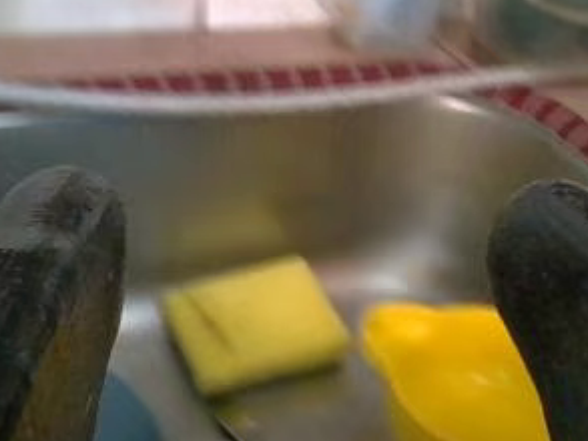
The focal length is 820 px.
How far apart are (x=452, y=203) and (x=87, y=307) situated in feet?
1.433

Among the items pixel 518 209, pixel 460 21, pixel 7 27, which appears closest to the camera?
pixel 518 209

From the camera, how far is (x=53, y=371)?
0.068 m

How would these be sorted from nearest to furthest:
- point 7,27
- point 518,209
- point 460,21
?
point 518,209, point 7,27, point 460,21

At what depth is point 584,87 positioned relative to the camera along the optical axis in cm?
48.7

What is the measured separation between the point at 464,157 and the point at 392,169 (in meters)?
0.043

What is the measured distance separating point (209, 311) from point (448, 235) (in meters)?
0.156

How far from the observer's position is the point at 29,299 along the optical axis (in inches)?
2.69

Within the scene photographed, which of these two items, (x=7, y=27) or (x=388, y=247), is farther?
(x=388, y=247)

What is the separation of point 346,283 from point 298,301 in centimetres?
4.8

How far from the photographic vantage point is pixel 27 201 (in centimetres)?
8.8

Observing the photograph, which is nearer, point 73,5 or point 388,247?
point 73,5

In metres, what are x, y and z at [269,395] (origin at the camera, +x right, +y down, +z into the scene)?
(-0.014, 0.099, 0.468)

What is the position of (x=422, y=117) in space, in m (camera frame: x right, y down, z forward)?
(0.074, -0.061, 0.475)

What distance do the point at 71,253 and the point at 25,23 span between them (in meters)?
0.413

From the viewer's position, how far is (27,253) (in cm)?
7.4

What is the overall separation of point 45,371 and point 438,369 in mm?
379

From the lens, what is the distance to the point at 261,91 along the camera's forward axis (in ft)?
1.438

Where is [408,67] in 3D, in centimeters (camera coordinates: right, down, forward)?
(6.8, -9.2, 48.3)

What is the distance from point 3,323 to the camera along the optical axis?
0.214 feet

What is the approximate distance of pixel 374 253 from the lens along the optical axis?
522mm

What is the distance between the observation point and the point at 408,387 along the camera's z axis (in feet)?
1.333

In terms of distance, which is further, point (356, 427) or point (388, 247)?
point (388, 247)
